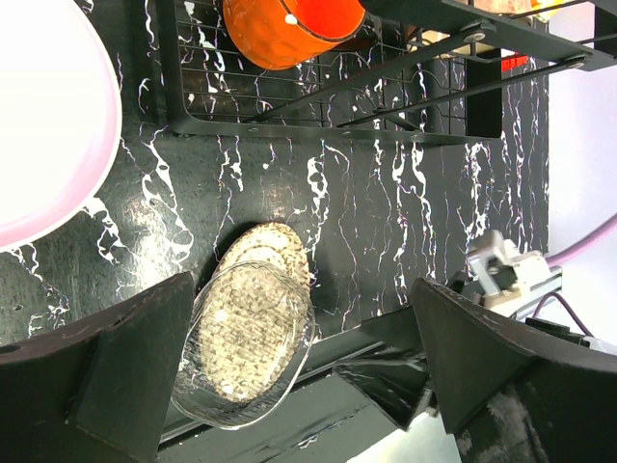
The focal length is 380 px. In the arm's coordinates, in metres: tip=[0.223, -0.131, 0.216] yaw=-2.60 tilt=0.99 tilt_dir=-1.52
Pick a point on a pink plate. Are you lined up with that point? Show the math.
Pink plate: pixel (61, 111)
Where the gripper would land if lowered straight down: (163, 247)
Gap right in the image ≈ -0.072 m
Gap up in the image ≈ 0.099 m
Image right, in the arm's axes = (cos(yaw), sin(yaw)) = (cos(-2.60), sin(-2.60)) = (-0.857, -0.516)
Image up, in the arm's axes = (-sin(yaw), cos(yaw)) = (0.516, -0.857)
Move = gap right × image right + gap up × image up = -0.072 × (-0.857, -0.516) + 0.099 × (0.516, -0.857) = (0.113, -0.048) m
New position = tip + move = (0.223, -0.131) + (0.113, -0.048) = (0.336, -0.179) m
Distance to move = √(0.113² + (-0.048)²) = 0.123 m
Lined up (within 0.02 m)? 0.123 ≥ 0.02, so no
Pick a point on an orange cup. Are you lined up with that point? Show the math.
Orange cup: pixel (280, 34)
Where the gripper would land if lowered straight down: (163, 247)
Gap right in the image ≈ 0.055 m
Gap up in the image ≈ 0.158 m
Image right, in the arm's axes = (cos(yaw), sin(yaw)) = (cos(-2.60), sin(-2.60)) = (-0.857, -0.516)
Image up, in the arm's axes = (-sin(yaw), cos(yaw)) = (0.516, -0.857)
Move = gap right × image right + gap up × image up = 0.055 × (-0.857, -0.516) + 0.158 × (0.516, -0.857) = (0.034, -0.164) m
New position = tip + move = (0.223, -0.131) + (0.034, -0.164) = (0.257, -0.295) m
Distance to move = √(0.034² + (-0.164)²) = 0.167 m
Lined up (within 0.02 m)? 0.167 ≥ 0.02, so no
